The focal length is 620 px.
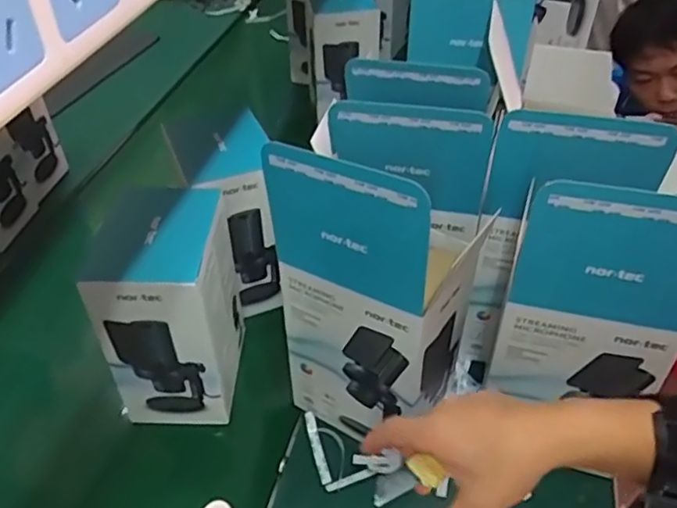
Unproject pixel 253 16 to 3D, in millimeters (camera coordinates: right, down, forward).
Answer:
(-211, -591, 1550)

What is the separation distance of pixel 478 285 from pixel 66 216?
0.75 m

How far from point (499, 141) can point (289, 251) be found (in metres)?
0.21

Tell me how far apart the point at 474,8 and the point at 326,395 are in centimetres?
48.8

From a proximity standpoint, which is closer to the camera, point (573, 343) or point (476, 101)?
point (573, 343)

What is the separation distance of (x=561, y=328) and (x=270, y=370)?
0.56 meters

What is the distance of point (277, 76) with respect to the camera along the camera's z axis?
5.789 feet

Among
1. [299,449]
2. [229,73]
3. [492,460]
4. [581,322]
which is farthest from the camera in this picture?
[229,73]

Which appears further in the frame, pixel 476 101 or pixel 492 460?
pixel 476 101

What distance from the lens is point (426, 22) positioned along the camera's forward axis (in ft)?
2.54

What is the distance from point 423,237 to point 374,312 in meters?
0.11

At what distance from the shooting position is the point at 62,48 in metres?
0.17

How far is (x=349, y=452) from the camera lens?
0.69 meters

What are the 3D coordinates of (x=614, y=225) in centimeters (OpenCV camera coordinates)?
(20.2, -2.1, 45.5)

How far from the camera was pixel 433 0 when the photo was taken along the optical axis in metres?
0.74

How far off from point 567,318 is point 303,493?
0.33 m

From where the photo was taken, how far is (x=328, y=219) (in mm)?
507

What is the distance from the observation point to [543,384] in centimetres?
59.4

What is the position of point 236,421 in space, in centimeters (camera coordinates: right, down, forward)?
(-16.2, 26.6, 98.6)

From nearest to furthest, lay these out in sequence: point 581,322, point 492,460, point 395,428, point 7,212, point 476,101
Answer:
point 492,460 → point 395,428 → point 581,322 → point 476,101 → point 7,212

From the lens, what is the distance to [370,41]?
1.11 metres

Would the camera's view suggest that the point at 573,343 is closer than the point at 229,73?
Yes

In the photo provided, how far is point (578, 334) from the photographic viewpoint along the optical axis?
545mm
